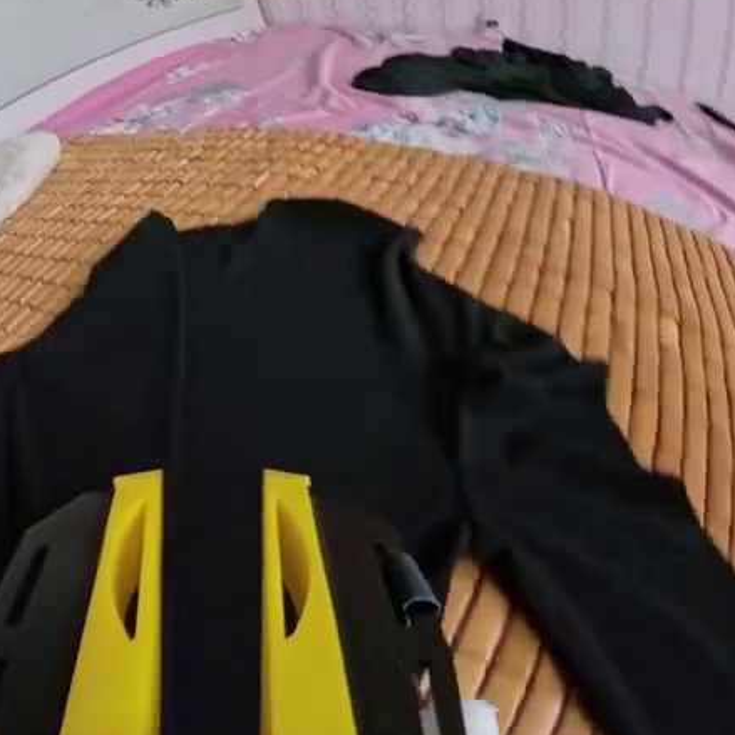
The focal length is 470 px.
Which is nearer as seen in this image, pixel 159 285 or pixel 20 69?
pixel 159 285

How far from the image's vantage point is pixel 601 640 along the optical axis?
0.791ft

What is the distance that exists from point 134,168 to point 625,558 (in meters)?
0.83

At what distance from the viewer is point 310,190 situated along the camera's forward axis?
601 millimetres

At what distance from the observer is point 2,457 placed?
281mm

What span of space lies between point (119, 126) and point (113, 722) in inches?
45.32

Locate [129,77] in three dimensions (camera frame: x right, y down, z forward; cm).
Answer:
(-59.9, -88.3, 114.1)

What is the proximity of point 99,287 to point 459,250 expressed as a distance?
1.203ft

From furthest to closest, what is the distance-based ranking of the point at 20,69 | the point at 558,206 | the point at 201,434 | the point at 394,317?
the point at 20,69 → the point at 558,206 → the point at 394,317 → the point at 201,434

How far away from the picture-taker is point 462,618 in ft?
0.84

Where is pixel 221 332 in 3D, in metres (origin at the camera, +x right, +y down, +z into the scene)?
(-0.122, -0.032, 0.391)

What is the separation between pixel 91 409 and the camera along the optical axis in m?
0.32

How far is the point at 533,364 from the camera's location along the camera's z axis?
0.38 metres

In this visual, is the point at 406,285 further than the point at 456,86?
No

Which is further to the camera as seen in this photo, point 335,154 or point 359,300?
point 335,154

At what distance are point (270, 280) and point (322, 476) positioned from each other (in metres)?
0.22

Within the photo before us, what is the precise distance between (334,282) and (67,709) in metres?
0.42

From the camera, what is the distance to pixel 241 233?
19.33 inches

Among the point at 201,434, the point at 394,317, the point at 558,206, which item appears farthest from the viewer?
the point at 558,206

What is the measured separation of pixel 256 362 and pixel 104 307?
0.542 ft

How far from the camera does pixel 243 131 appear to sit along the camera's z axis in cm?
77.5

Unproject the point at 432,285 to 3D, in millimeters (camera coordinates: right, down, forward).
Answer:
(61, -74, 441)

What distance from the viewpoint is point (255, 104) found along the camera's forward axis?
0.89 m
